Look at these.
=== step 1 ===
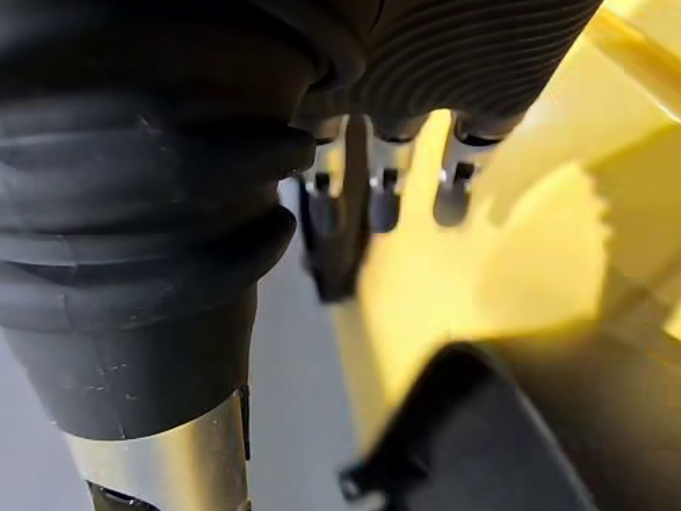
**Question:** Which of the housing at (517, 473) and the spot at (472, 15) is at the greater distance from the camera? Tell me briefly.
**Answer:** The housing at (517, 473) is deeper.

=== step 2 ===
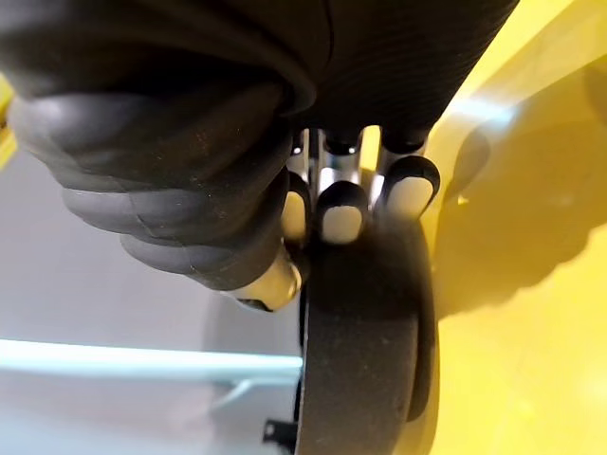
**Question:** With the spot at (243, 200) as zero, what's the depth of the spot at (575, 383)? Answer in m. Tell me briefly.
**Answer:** My estimate is 0.039 meters.

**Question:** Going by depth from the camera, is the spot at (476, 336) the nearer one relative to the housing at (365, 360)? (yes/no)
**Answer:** No

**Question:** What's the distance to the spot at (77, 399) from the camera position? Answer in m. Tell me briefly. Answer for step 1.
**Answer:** Depth: 0.068 meters.

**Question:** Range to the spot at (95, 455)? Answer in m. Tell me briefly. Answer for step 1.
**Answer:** Its depth is about 0.074 meters.

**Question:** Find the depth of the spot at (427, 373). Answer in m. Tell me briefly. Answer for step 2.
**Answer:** It's about 0.155 meters away.

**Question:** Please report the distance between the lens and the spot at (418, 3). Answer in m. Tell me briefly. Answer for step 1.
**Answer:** Around 0.070 meters.

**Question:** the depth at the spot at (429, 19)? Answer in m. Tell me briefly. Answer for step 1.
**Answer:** 0.074 meters or so.

